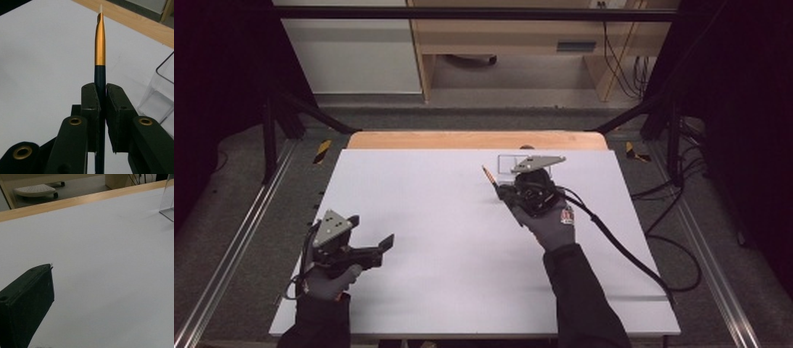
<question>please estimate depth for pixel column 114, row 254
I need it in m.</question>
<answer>Its depth is about 0.282 m.</answer>
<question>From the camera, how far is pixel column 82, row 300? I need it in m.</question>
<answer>About 0.223 m.</answer>
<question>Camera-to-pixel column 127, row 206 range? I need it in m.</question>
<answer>Around 0.404 m.</answer>
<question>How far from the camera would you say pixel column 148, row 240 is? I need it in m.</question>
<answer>About 0.304 m from the camera.</answer>
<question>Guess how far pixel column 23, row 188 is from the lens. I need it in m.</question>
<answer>Pixel column 23, row 188 sits about 1.801 m away.</answer>
